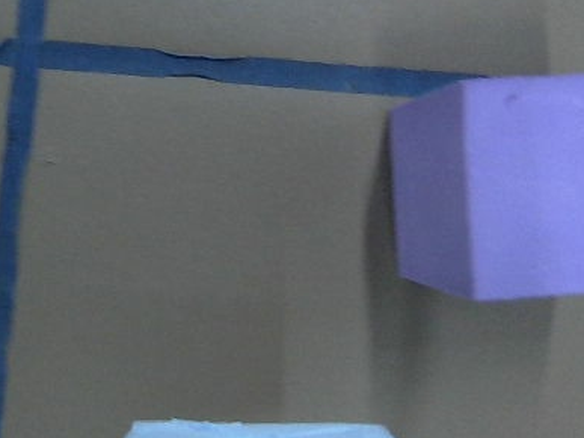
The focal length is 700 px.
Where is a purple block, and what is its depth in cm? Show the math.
Pixel: (531, 180)
Endpoints: (529, 78), (539, 295)
Size in pixels = √((539 − 529)² + (295 − 78)²) = 217 px
Real size ≈ 5.8 cm
Distance = focal length × real size ÷ size in pixels = 700 × 5.8 ÷ 217 = 18.7 cm
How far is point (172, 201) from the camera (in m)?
0.24
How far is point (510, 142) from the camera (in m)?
0.19
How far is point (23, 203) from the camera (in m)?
0.24
